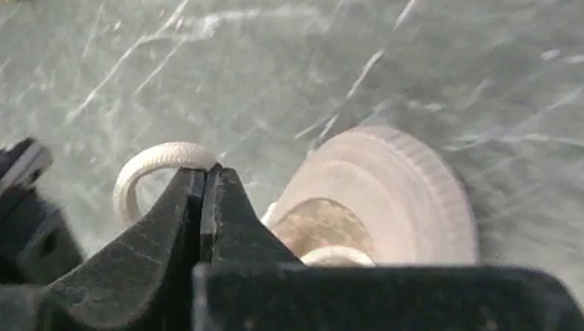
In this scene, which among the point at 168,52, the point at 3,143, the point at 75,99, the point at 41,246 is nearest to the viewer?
the point at 41,246

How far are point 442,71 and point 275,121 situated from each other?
10.2 cm

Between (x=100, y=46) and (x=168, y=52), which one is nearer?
(x=168, y=52)

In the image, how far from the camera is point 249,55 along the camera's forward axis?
1.241 feet

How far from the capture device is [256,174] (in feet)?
1.234

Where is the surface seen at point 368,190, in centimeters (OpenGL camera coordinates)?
(3.1, -1.0, -27.1)

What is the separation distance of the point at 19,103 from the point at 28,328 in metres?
0.554

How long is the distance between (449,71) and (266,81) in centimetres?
11.0

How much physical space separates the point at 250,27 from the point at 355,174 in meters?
0.143

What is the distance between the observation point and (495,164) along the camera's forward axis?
0.961 feet

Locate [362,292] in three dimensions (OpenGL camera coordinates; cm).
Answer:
(0.4, -0.7, -3.5)

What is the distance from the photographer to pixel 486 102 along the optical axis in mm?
294

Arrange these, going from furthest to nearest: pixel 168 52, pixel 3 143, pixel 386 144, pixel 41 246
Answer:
1. pixel 3 143
2. pixel 168 52
3. pixel 386 144
4. pixel 41 246

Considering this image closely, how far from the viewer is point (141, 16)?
0.438 meters

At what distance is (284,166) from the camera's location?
0.364m

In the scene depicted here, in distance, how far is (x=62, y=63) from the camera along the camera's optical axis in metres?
0.499

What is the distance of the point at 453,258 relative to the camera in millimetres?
276

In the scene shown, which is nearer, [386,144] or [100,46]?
[386,144]

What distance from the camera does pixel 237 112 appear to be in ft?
1.260

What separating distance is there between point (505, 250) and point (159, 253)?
9.07 inches

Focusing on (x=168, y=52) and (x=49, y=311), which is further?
(x=168, y=52)

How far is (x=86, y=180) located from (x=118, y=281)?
41.9cm

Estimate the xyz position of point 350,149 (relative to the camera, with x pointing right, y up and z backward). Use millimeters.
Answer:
(25, 8, -282)
